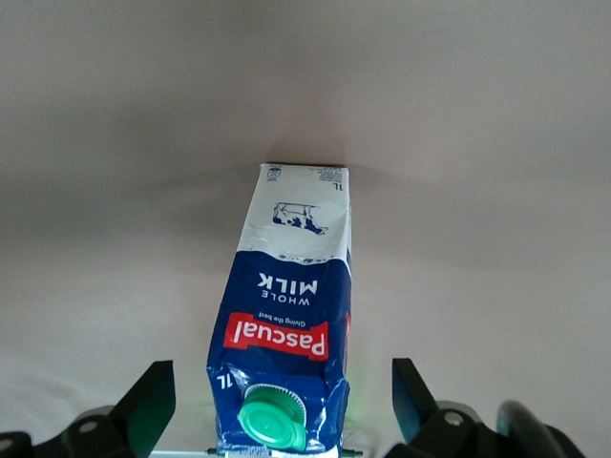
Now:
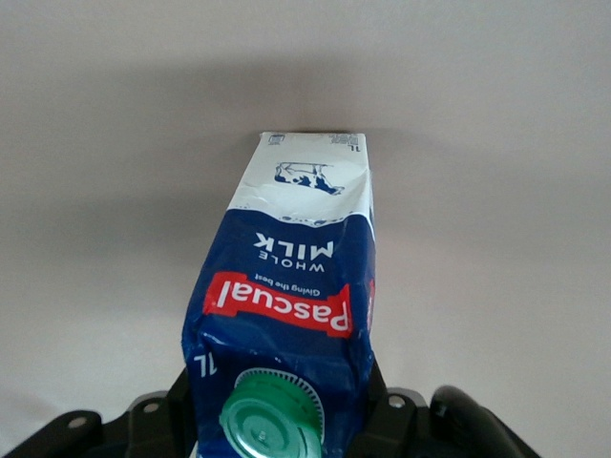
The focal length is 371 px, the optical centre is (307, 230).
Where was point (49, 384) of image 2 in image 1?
[67, 370]
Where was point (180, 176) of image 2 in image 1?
[183, 202]
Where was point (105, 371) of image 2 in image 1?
[119, 360]
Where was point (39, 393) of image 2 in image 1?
[59, 378]
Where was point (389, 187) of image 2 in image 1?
[375, 211]
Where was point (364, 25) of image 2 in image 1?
[351, 76]
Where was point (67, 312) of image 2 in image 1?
[81, 313]
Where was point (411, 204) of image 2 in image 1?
[394, 225]
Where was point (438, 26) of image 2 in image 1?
[420, 78]
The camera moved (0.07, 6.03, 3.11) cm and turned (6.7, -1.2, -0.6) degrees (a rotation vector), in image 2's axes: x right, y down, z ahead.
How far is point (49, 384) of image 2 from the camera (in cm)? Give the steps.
In image 1: (67, 370)
Lens distortion: small
Without the rotation = (67, 370) rotated by (-6.7, 1.2, 0.6) degrees = (64, 417)
Parallax in y = 417 − 384 = 33 px
Pixels from centre = 417 − 230 = 187 px
Depth = (focal length × move down − pixels from centre × move ahead) / parallax = (371 × 6.03 − 187 × 3.11) / 33 = (2237.13 − 581.57) / 33 = 1655.56 / 33 = 50.2 cm
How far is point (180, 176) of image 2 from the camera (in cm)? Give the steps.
In image 1: (183, 202)
Lens distortion: small
Without the rotation = (183, 202) rotated by (-6.7, 1.2, 0.6) degrees = (192, 244)
Parallax in y = 244 − 176 = 68 px
Pixels from centre = 244 − 230 = 14 px
Depth = (focal length × move down − pixels from centre × move ahead) / parallax = (371 × 6.03 − 14 × 3.11) / 68 = (2237.13 − 43.54) / 68 = 2193.59 / 68 = 32.3 cm
